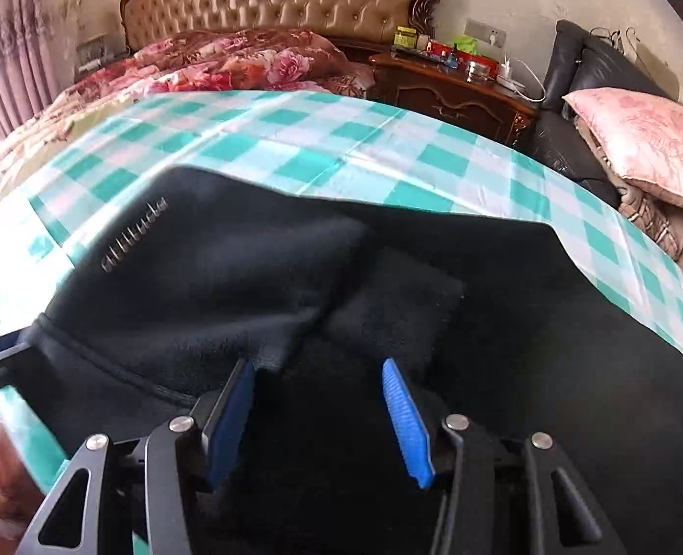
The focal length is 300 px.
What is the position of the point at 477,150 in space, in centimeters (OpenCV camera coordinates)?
(18.7, -17.2, 35.7)

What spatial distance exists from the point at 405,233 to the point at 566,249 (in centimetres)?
20.1

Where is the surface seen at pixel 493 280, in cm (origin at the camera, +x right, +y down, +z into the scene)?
(10.0, 0.1, 18.2)

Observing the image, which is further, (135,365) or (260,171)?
(260,171)

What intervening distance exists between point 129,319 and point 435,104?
40.45 inches

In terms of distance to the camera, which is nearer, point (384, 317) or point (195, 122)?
point (384, 317)

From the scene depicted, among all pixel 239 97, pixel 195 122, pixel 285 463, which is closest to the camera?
pixel 285 463

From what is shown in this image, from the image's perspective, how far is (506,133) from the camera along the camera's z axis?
0.82 meters

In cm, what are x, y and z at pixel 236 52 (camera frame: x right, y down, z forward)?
(-36.4, -84.0, 84.0)

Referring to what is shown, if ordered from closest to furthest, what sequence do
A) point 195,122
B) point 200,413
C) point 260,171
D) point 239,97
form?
1. point 200,413
2. point 260,171
3. point 195,122
4. point 239,97

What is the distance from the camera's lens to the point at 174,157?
30.7cm

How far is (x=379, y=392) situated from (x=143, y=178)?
0.34 m

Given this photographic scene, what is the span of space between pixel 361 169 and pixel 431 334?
0.674ft

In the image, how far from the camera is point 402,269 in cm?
15.2

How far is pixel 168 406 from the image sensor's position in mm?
105

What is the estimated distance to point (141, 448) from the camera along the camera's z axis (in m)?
0.06

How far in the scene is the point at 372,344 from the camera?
5.01 inches

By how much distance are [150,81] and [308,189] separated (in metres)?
0.91

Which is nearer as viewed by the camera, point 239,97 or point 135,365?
point 135,365

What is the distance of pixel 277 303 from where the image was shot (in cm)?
13.5

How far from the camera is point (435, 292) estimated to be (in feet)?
0.48

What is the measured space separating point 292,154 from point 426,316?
24.1 cm

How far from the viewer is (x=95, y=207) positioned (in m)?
0.25
